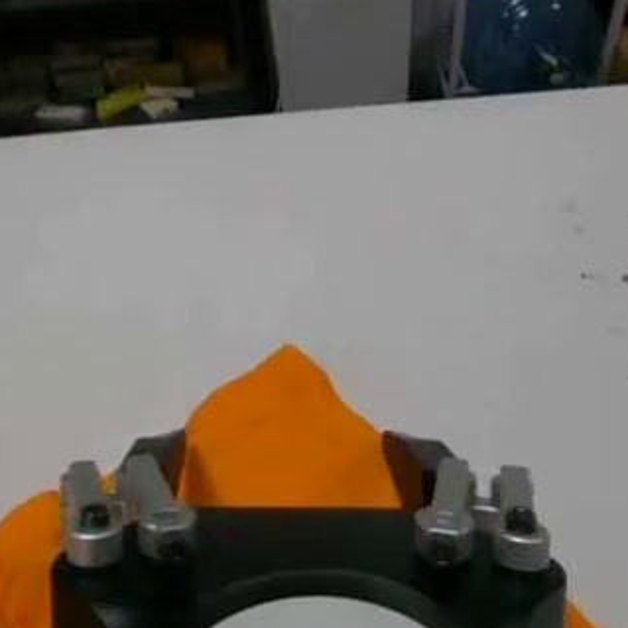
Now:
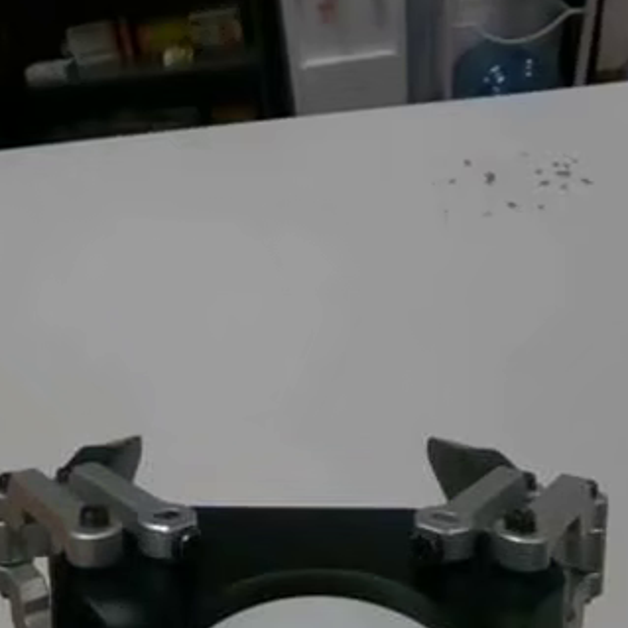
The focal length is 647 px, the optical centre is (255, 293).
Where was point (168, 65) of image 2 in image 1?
out of view
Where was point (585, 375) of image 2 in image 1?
out of view
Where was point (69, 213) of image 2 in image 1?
out of view
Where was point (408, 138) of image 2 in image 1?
[521, 170]
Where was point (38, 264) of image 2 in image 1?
out of view
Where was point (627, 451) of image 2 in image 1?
out of view
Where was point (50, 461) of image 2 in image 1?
out of view
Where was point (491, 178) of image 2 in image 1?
out of view
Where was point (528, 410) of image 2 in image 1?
out of view
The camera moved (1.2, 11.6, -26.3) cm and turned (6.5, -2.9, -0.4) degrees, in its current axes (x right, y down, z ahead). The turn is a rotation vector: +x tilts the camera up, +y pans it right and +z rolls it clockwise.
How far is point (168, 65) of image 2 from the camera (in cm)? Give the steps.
In image 1: out of view, so can't triangulate
Estimated depth ≈ 177.1 cm
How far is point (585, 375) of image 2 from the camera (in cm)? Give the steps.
In image 1: out of view, so can't triangulate
Estimated depth ≈ 35.2 cm
